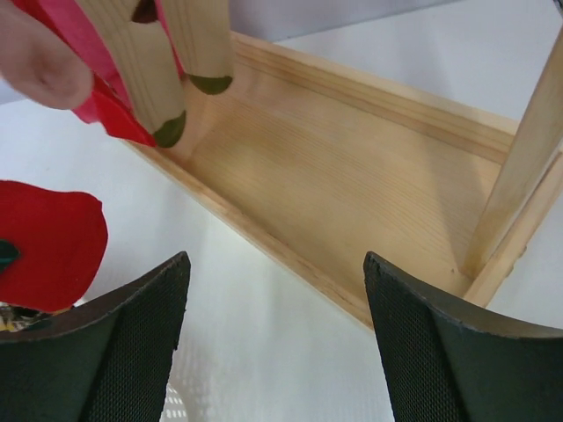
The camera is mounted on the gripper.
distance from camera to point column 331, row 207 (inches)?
I'd say 15.1 in.
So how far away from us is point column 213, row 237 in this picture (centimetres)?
Estimated at 41.6 cm.
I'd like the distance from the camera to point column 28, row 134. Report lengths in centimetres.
Somewhere near 65.4 cm.
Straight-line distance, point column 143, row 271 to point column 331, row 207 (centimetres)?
They're about 24.1 cm apart.
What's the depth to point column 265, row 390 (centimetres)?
It's 31.7 cm away.
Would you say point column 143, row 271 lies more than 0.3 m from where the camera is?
yes
